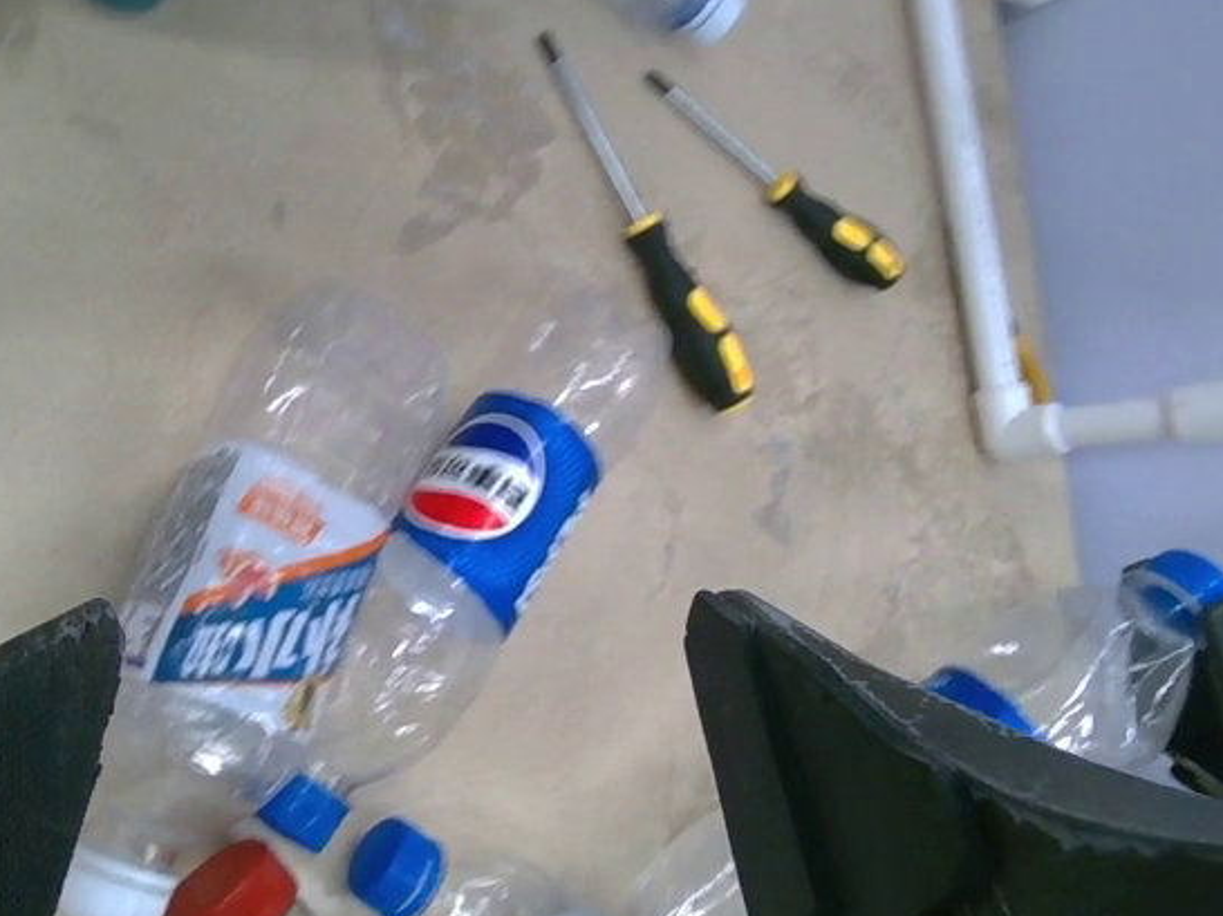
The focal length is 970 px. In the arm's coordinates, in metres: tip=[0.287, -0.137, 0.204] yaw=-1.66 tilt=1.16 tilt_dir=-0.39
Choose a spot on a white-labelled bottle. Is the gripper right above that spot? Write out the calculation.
White-labelled bottle: pixel (256, 578)
Spot straight below the gripper: (149, 631)
Offset right in the image ≈ 0.027 m
Offset up in the image ≈ 0.014 m
Image right, in the arm's axes = (cos(yaw), sin(yaw)) = (cos(-1.66), sin(-1.66)) = (-0.089, -0.996)
Image up, in the arm's axes = (-sin(yaw), cos(yaw)) = (0.996, -0.089)
Move = offset right * image right + offset up * image up = 0.027 * (-0.089, -0.996) + 0.014 * (0.996, -0.089) = (0.012, -0.028) m
Goal = tip + move = (0.287, -0.137) + (0.012, -0.028) = (0.299, -0.165) m
Length of the move = sqrt(0.012^2 + (-0.028)^2) = 0.030 m
Lined up (within 0.02 m)? 0.030 >= 0.02, so no
